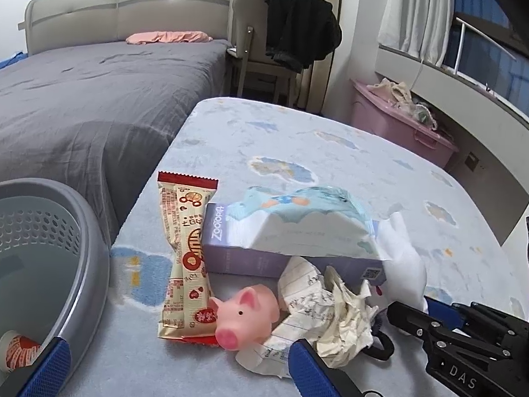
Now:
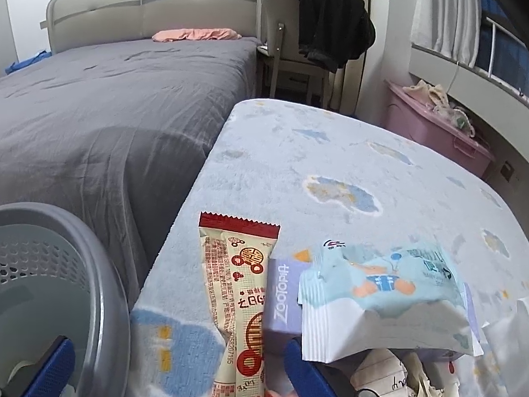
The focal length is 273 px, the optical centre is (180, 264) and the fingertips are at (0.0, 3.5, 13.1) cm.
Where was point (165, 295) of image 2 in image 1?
[136, 237]
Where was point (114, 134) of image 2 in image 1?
[94, 127]
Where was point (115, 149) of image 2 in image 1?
[95, 139]
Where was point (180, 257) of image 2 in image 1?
[147, 213]
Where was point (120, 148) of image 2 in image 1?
[98, 138]
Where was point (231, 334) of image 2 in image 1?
[178, 244]
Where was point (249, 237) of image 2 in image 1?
[193, 187]
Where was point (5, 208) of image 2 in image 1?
[4, 183]
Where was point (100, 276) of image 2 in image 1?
[89, 228]
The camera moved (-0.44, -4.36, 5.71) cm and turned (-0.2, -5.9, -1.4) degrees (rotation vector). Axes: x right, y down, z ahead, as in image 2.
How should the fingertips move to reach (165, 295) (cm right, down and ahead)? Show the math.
Match in image 1: (136, 237)
Lens distortion: small
With the camera's turn undone = (136, 237) rotated by (0.2, 5.9, 1.4) degrees = (165, 236)
Parallax in y = 236 - 295 = -59 px
Pixels from centre = 236 - 264 = -28 px
Depth = (focal length × move down - pixels from centre × move ahead) / parallax = (273 × (-4.36) - (-28) × 5.71) / (-59) = (-1190.28 - (-159.88)) / (-59) = -1030.4 / (-59) = 17.5 cm
Right of the camera = (x - centre x) × depth / focal length = (165 - 180) × 17.5 / 273 = -1.0 cm
Down from the camera = (y - centre y) × depth / focal length = (295 - 264) × 17.5 / 273 = 2.0 cm
From the fingertips = (right, down, depth) - fingertips = (-1.0, 2.0, 17.5) - (0.0, 3.5, 13.1) = (-1.0, -1.5, 4.4) cm
Between the fingers? no
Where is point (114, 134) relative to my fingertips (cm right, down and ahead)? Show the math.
Match in image 1: (94, 127)
Lens distortion: too large to triangulate
Estimated depth ≈ 27.7 cm
Right of the camera ≈ -7.5 cm
Down from the camera ≈ -14.7 cm
From the fingertips = (right, down, depth) - fingertips = (-7.5, -14.7, 27.7) - (0.0, 3.5, 13.1) = (-7.5, -18.2, 14.6) cm
Between the fingers? no
